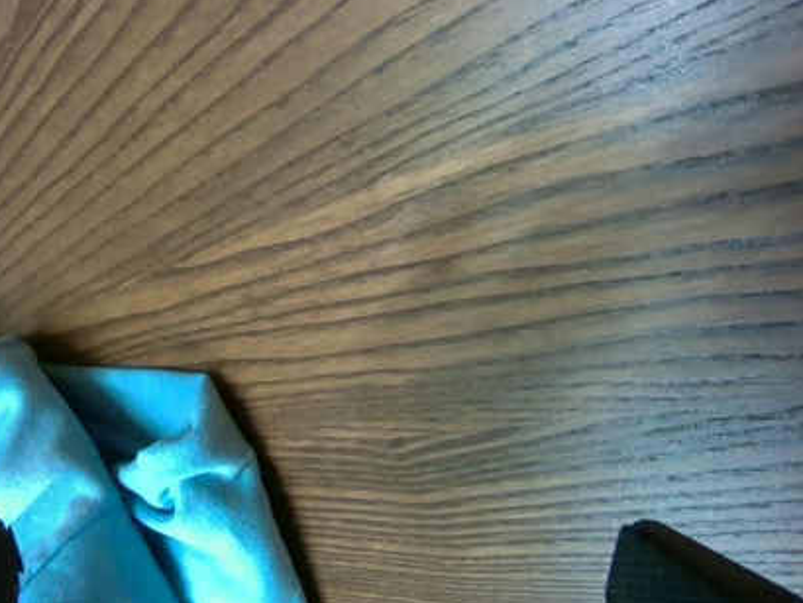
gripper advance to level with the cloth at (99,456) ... 120 millimetres
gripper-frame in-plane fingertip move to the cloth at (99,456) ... 80 millimetres to the left; 72 millimetres down
